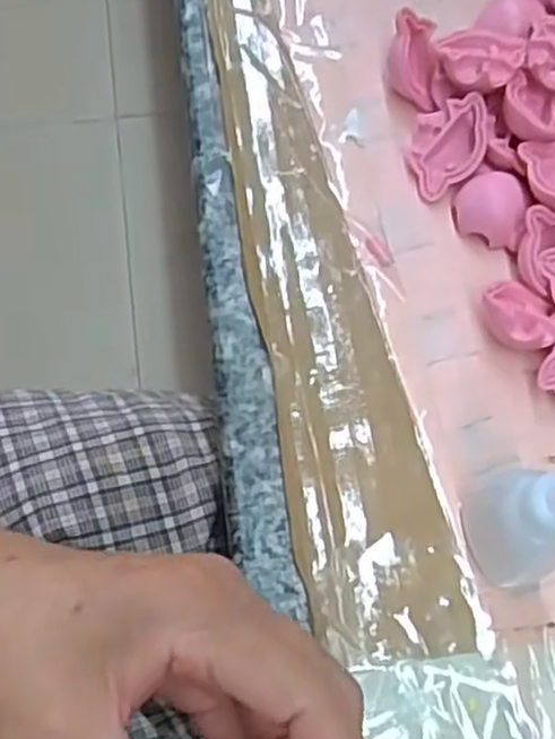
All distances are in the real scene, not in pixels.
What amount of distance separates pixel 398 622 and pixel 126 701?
10.4 cm

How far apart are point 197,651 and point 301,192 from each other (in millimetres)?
188

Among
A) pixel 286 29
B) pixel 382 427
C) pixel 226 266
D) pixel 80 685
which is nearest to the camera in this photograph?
pixel 80 685

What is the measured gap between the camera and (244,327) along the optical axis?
0.31m

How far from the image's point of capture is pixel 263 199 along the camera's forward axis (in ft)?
1.06

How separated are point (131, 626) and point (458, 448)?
0.14m

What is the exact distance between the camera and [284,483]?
11.35 inches

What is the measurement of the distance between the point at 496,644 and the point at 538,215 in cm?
14.9

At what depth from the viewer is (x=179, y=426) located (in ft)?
1.27

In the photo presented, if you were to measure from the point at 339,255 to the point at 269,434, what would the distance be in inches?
2.84

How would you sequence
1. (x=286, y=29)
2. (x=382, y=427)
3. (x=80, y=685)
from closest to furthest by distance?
(x=80, y=685) < (x=382, y=427) < (x=286, y=29)

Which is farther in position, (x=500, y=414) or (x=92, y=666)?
(x=500, y=414)

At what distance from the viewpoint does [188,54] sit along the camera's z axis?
356 mm

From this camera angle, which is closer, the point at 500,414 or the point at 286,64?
the point at 500,414

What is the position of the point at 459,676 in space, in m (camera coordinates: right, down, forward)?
(0.059, 0.099, 0.259)

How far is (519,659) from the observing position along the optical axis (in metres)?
0.26

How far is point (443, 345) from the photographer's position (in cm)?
30.1

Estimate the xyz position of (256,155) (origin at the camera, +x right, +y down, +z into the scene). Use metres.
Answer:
(-0.008, -0.082, 0.329)

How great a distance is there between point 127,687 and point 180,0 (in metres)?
0.29

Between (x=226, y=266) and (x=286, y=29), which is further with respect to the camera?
(x=286, y=29)

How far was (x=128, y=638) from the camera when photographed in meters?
0.20

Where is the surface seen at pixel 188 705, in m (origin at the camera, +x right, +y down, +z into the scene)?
(-0.026, 0.100, 0.239)

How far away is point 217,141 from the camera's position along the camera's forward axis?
33.7 centimetres
